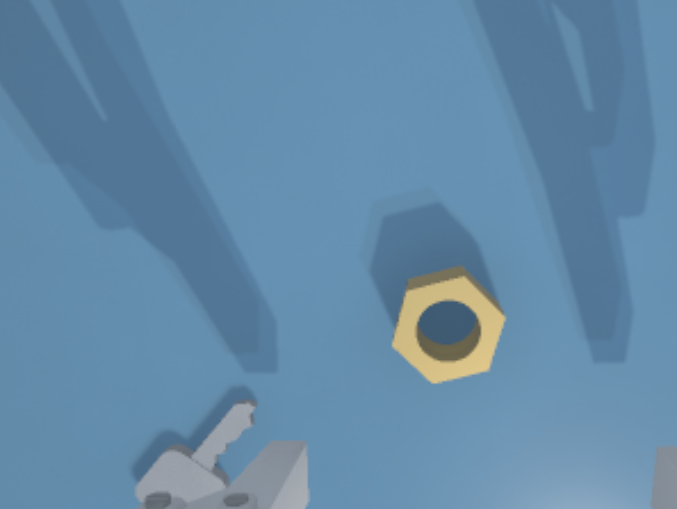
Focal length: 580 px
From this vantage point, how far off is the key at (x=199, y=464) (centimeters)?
17.1 cm
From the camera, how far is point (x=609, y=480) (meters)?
0.156 m
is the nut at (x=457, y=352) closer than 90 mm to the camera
No
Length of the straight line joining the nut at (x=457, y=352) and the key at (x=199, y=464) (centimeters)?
8.1 cm
